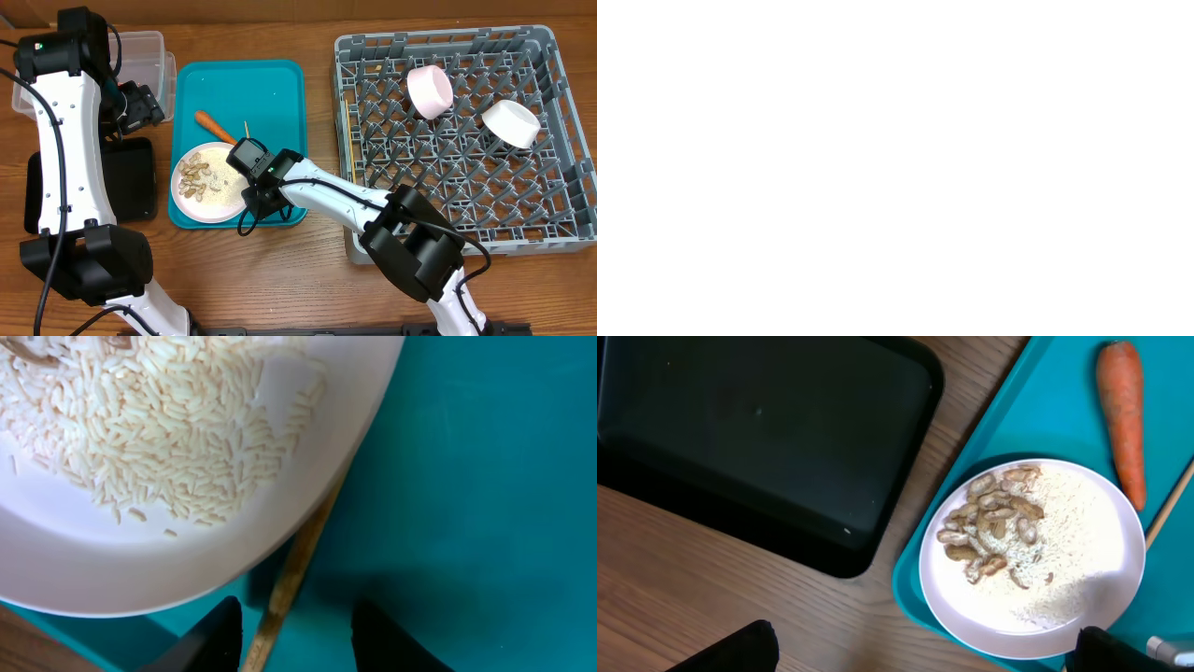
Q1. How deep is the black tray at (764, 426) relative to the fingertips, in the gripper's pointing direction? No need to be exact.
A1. The black tray at (764, 426) is 0.22 m ahead.

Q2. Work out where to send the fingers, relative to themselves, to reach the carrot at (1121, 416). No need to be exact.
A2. Roughly 0.14 m right, 0.02 m up and 0.19 m forward.

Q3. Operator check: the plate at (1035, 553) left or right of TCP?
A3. Looks like right.

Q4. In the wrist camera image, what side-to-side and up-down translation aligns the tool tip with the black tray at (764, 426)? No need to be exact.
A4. Approximately 0.13 m left and 0.01 m up.

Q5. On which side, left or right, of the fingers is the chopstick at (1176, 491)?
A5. From what I can see, right.

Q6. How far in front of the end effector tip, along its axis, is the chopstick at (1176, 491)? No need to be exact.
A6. Close to 0.20 m.

